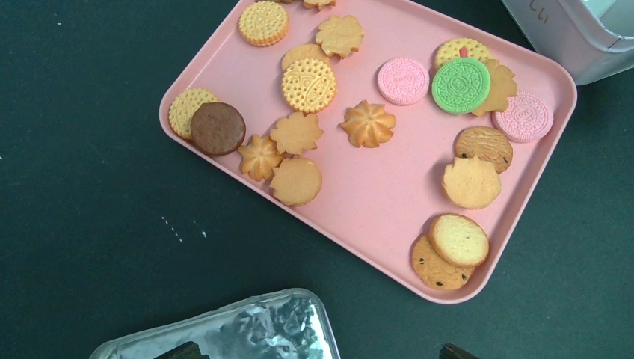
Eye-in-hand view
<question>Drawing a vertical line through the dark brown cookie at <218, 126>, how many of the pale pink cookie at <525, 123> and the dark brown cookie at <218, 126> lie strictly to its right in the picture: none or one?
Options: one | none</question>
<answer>one</answer>
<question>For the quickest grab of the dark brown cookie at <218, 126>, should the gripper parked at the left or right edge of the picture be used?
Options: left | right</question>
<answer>left</answer>
